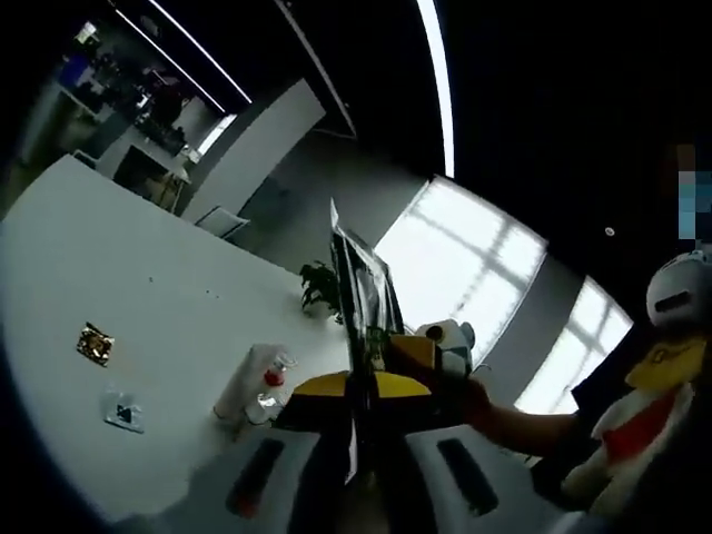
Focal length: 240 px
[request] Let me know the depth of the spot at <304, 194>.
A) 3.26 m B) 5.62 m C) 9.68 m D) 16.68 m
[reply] A)
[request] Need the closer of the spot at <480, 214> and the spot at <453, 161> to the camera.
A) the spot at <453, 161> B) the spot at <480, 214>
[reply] A)
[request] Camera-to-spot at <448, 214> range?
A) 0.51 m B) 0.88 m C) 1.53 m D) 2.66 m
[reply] D)
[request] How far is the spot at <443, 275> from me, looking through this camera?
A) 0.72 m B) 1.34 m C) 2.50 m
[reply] C)
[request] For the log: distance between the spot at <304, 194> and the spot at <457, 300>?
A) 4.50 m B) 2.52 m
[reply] B)
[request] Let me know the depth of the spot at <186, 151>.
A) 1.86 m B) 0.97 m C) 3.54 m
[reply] C)
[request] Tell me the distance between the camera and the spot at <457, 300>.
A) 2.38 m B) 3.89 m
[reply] A)
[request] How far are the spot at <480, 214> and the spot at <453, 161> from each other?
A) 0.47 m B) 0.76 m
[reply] B)
